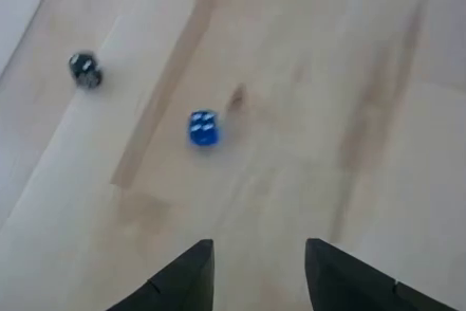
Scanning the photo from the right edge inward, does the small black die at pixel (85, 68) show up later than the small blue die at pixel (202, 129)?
Yes.
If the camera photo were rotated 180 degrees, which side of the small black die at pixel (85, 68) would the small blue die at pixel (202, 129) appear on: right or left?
Left.
